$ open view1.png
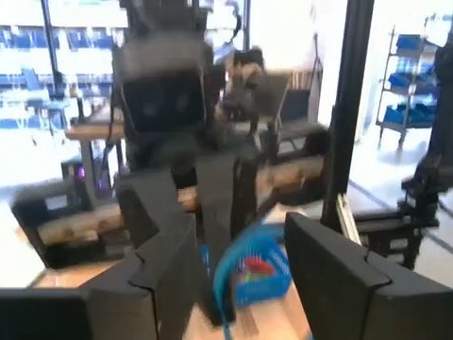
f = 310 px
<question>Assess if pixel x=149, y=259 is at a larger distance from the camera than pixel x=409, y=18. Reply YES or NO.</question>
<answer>NO</answer>
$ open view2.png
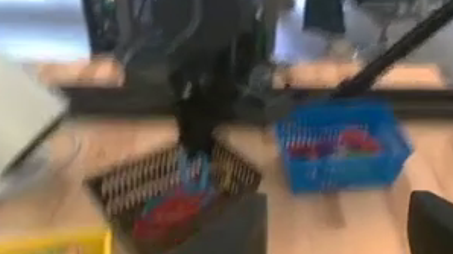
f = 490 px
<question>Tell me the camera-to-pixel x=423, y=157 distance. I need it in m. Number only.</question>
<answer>0.628</answer>
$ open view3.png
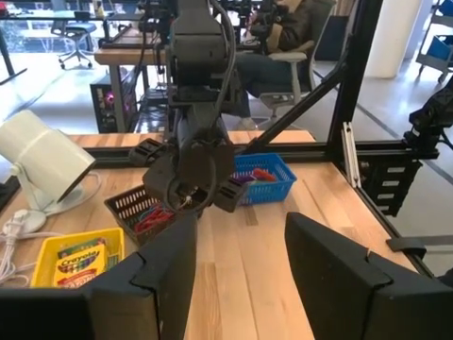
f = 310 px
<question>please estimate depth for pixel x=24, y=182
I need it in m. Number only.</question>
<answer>0.522</answer>
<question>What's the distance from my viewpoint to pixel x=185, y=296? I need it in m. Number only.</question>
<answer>0.083</answer>
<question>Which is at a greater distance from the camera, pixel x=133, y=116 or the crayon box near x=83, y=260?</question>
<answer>pixel x=133, y=116</answer>
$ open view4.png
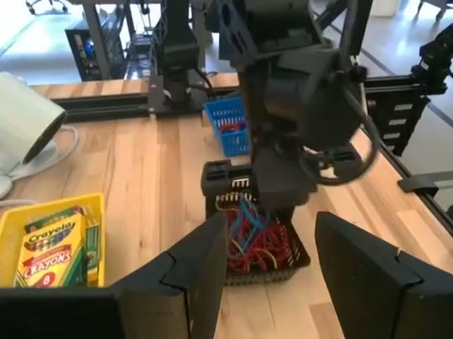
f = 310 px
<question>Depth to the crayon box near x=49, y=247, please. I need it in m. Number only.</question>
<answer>0.362</answer>
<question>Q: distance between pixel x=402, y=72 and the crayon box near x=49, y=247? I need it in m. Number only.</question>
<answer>3.164</answer>
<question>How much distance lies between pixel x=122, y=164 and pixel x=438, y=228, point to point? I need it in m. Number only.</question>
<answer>0.508</answer>
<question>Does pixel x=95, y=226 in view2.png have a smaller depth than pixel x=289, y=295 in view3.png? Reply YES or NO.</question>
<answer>NO</answer>
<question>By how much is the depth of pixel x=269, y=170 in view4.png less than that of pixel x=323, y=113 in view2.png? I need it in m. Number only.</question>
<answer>0.334</answer>
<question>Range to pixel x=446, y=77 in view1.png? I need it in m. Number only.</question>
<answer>0.613</answer>
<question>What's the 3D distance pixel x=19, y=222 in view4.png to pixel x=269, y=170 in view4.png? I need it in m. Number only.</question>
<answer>0.316</answer>
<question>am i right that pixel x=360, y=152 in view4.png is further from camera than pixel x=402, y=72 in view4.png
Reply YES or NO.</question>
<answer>NO</answer>
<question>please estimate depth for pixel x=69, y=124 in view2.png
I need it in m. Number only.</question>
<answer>0.713</answer>
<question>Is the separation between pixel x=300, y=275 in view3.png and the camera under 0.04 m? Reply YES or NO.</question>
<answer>NO</answer>
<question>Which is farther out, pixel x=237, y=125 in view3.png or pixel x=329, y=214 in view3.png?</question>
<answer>pixel x=237, y=125 in view3.png</answer>
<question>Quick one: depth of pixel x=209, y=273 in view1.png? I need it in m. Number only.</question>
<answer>0.127</answer>
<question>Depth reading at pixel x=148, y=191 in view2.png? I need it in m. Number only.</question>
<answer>0.556</answer>
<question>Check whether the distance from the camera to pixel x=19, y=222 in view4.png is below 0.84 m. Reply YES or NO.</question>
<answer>YES</answer>
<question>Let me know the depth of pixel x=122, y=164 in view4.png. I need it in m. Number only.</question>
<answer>0.540</answer>
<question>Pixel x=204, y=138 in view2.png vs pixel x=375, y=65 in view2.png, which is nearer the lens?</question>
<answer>pixel x=204, y=138 in view2.png</answer>
